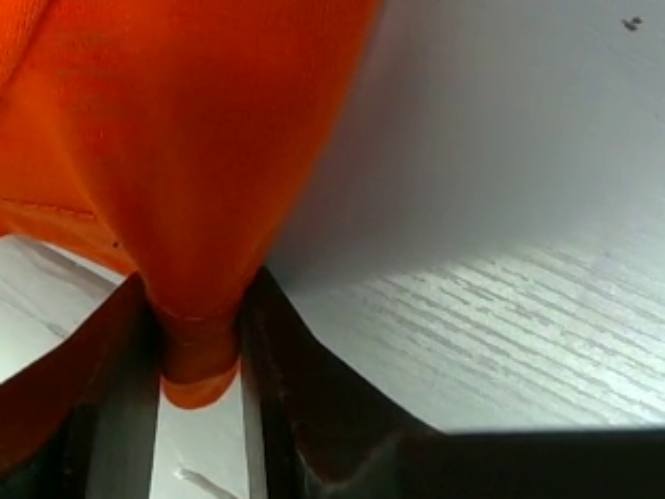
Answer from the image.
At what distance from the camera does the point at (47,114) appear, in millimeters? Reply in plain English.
From the lens, the point at (47,114) is about 124 millimeters away.
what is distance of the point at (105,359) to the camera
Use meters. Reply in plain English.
In this image, the depth of the point at (105,359) is roughly 0.100 meters.
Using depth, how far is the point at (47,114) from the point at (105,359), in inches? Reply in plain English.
In the real scene, the point at (47,114) and the point at (105,359) are separated by 1.7 inches, point to point.
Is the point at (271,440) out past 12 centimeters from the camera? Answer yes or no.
no
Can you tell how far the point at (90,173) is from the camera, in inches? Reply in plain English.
Relative to the camera, the point at (90,173) sits at a depth of 5.0 inches.
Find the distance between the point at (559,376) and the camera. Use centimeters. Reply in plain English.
Along the camera's viewing axis, the point at (559,376) is 13.9 centimeters out.
